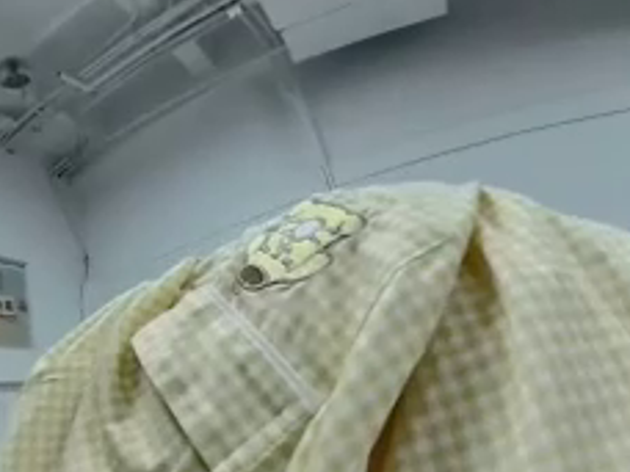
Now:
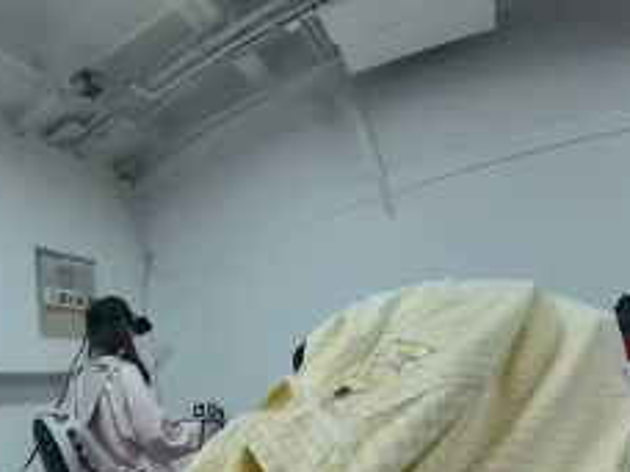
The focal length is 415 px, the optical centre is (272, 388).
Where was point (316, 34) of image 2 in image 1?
[257, 20]
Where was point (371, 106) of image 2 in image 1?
[317, 97]
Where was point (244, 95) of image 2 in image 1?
[184, 86]
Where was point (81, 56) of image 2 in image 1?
[9, 45]
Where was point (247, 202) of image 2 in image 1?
[187, 199]
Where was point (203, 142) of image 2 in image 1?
[143, 137]
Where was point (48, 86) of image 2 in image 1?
out of view
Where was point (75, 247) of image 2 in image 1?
[5, 248]
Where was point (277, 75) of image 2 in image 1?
[219, 65]
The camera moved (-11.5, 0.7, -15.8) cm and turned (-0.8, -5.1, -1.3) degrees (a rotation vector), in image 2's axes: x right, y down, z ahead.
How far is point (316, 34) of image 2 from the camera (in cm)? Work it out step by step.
Same point in image 1: (257, 20)
Lens distortion: too large to triangulate
Depth ≈ 202.4 cm
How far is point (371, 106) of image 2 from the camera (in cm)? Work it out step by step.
Same point in image 1: (317, 97)
Lens distortion: too large to triangulate
Depth ≈ 219.9 cm
